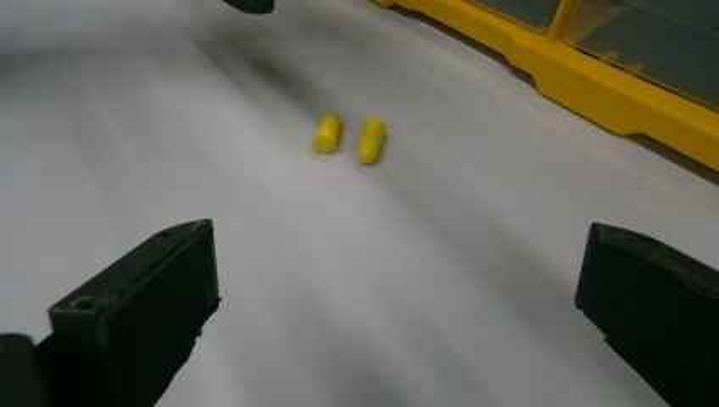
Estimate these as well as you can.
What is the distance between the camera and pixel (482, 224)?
0.167 m
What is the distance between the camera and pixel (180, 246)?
0.074 m
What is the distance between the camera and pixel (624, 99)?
0.182 m
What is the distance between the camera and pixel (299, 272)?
0.158 m
